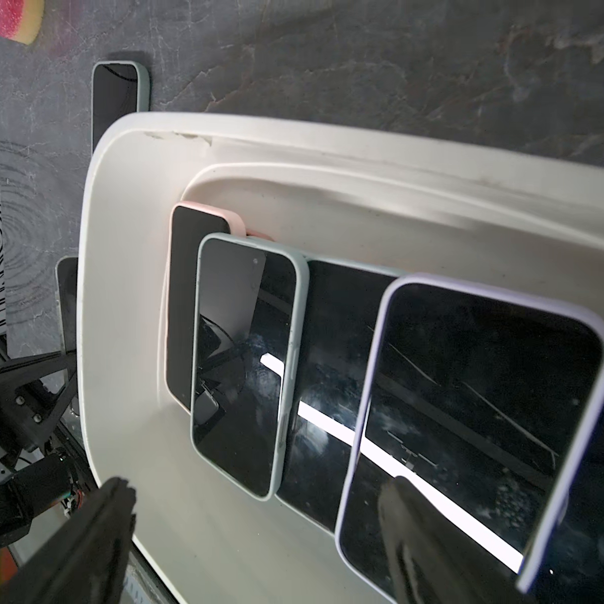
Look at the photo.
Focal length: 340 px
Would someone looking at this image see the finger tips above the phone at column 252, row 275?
No.
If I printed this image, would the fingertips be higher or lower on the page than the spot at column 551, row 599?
The fingertips are higher in the image.
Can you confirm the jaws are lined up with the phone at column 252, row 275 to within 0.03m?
yes
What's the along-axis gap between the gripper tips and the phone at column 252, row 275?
In the pointing direction, the distance still to close between the jaws and the phone at column 252, row 275 is 10.9cm.
